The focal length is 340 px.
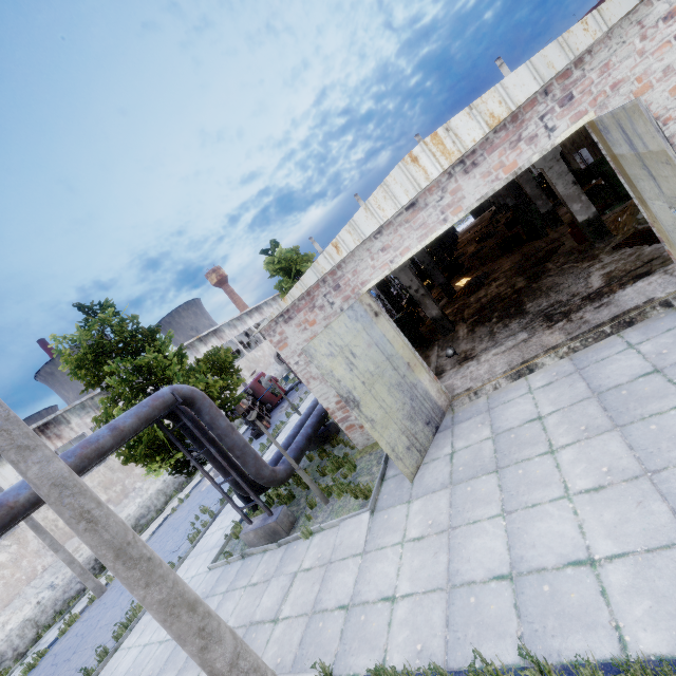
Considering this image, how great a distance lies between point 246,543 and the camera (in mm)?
10219

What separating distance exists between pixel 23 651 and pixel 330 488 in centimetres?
2095

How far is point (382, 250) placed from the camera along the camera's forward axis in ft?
27.6

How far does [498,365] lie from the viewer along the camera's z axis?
30.5ft

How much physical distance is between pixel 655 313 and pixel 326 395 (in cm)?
813

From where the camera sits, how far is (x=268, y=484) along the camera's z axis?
33.3 ft

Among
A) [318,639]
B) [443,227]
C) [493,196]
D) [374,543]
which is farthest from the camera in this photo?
[493,196]

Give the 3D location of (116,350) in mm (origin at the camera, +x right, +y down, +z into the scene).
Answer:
(-7125, 391, 10883)

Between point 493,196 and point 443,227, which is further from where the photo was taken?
point 493,196

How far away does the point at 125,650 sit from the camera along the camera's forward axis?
407 inches

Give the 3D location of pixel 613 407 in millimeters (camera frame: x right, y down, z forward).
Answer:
(4659, 1171, 5723)

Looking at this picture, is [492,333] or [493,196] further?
[493,196]

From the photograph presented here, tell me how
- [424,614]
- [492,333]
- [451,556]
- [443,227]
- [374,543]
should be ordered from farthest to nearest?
1. [492,333]
2. [443,227]
3. [374,543]
4. [451,556]
5. [424,614]

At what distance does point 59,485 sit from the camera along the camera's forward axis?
405 centimetres

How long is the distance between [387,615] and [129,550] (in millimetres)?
3936

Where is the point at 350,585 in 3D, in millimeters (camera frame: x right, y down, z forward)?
(228, 4655, 6352)

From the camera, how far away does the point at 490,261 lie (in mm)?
20484

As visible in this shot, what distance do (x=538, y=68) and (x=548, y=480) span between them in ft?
23.6

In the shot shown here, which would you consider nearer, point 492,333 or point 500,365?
point 500,365

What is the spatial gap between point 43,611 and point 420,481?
24.0m

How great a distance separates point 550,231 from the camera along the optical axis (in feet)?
55.7

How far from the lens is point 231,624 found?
780cm

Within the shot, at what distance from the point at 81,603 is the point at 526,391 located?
81.6 feet
